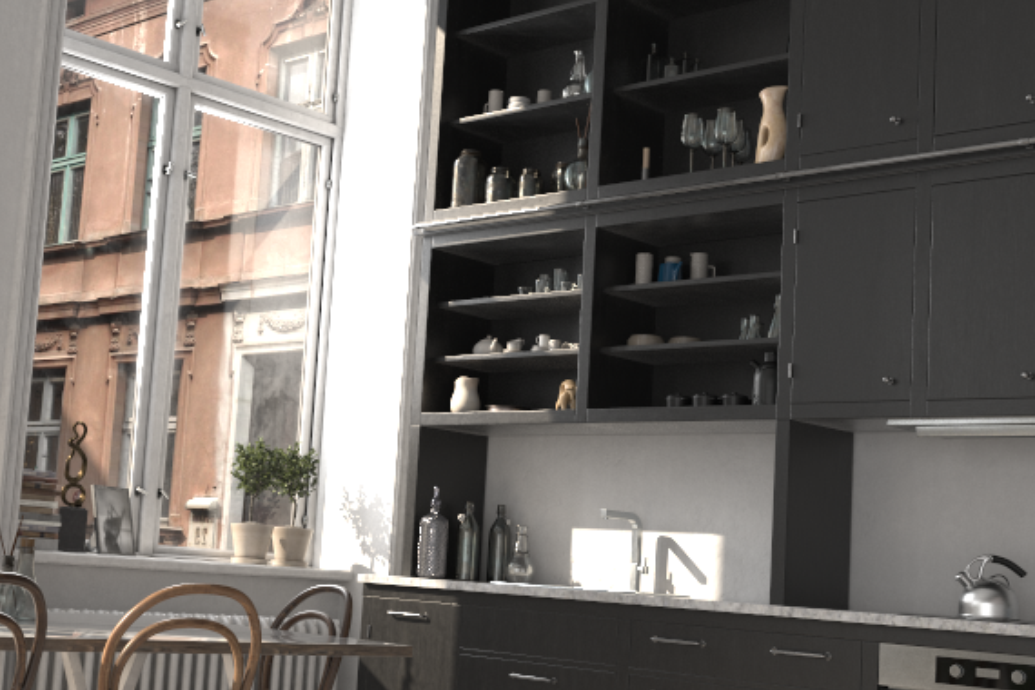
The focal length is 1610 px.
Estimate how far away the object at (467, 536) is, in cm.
616.5
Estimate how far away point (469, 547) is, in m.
6.25
